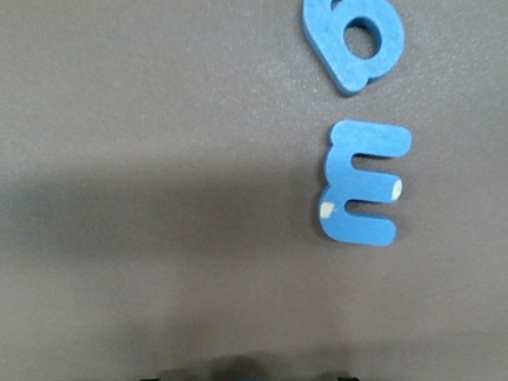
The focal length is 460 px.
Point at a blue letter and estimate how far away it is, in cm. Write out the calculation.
Location: (361, 8)
Endpoints: (314, 48), (388, 2)
Size in pixels = √((388 - 314)² + (48 - 2)²) = 87 px
Actual size ≈ 2.4 cm
Depth = focal length × actual size / size in pixels = 460 × 2.4 / 87 = 12.7 cm
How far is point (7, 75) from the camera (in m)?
0.134
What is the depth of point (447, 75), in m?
0.136
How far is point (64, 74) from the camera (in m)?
0.135
